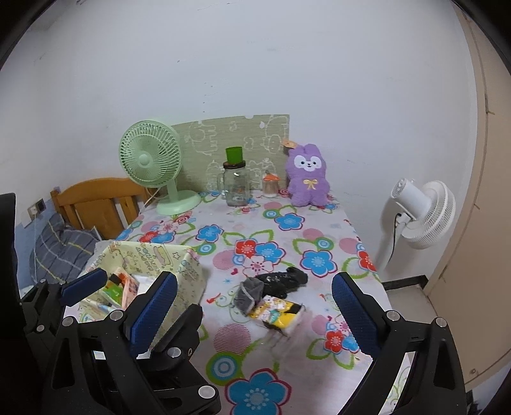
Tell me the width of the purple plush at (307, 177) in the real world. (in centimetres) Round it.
13 centimetres

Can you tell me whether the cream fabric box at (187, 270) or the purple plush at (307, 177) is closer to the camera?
the cream fabric box

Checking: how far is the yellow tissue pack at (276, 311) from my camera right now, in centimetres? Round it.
26 centimetres

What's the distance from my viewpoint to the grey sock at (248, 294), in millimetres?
272 millimetres

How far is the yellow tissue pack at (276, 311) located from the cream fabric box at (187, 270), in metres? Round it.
0.15 metres

